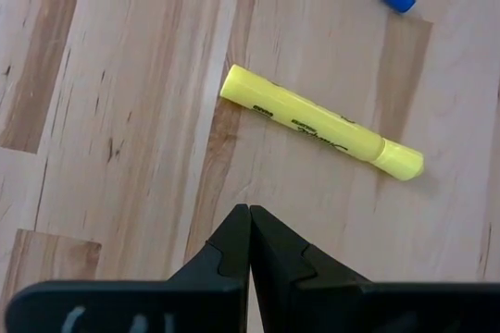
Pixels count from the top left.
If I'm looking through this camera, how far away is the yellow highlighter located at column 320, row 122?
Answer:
Approximately 158 mm.
